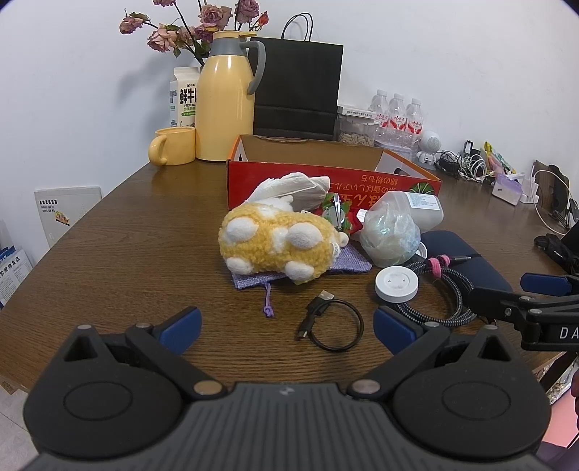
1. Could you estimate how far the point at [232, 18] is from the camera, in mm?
approximately 497 millimeters
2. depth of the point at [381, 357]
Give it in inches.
approximately 7.1 inches
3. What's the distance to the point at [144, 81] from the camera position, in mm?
approximately 661 millimeters
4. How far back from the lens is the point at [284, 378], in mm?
approximately 162 millimeters
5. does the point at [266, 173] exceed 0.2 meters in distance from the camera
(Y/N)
Y
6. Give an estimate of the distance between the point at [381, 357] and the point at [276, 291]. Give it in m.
approximately 0.106 meters
